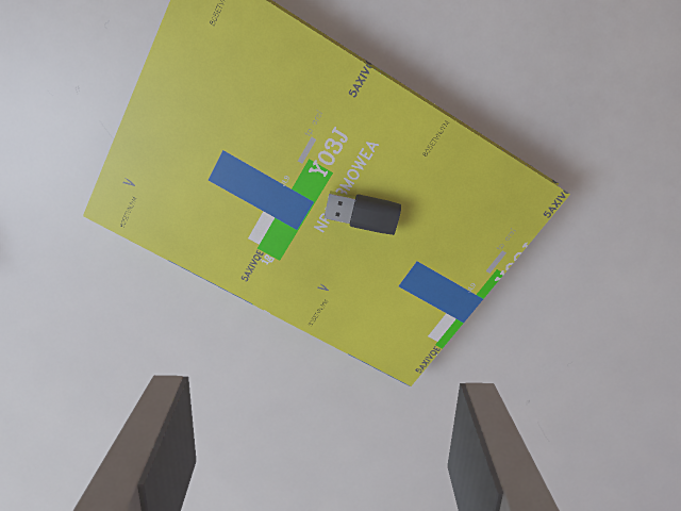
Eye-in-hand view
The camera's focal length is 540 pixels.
farther from camera: the spot at (322,66) or the spot at (278,336)? -> the spot at (278,336)
Is the spot at (94,14) farther from the camera than the spot at (538,272), or is it the other way around? -> the spot at (538,272)
is the plug at (363,212) behind the spot at (277,484) depth-wise -> no
